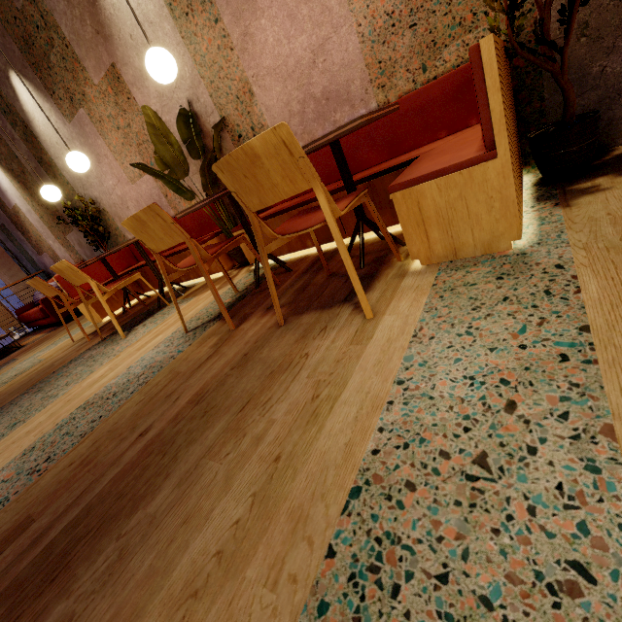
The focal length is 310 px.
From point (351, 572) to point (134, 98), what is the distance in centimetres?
451

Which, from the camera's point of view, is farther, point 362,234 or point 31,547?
point 362,234

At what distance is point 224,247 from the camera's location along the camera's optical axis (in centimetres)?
207

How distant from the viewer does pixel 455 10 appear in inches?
75.3

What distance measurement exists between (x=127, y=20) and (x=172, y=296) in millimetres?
2862

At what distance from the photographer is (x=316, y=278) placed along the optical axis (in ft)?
7.11

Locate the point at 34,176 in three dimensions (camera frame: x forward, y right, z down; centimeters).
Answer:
(540, -480, -234)

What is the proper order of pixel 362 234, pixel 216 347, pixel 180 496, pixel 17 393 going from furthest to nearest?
pixel 17 393
pixel 362 234
pixel 216 347
pixel 180 496

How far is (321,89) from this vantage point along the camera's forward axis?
2514mm

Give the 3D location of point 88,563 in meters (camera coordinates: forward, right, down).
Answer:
(0.89, -0.64, 0.73)

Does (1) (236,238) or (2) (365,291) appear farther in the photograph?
(1) (236,238)

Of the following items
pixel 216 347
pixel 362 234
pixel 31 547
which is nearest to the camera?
pixel 31 547

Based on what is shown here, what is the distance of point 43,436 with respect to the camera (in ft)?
5.92

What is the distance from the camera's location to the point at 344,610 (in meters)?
0.56

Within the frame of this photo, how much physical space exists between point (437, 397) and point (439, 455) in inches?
7.1

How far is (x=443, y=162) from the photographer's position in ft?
4.56

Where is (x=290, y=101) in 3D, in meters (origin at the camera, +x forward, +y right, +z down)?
(2.68, -0.18, -1.80)

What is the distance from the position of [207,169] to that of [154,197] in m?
1.66

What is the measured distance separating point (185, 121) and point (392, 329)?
3264mm

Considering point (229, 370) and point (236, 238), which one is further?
point (236, 238)

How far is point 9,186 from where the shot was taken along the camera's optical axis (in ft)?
19.9

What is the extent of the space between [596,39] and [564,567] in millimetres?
2559

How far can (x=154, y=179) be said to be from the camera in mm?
4027
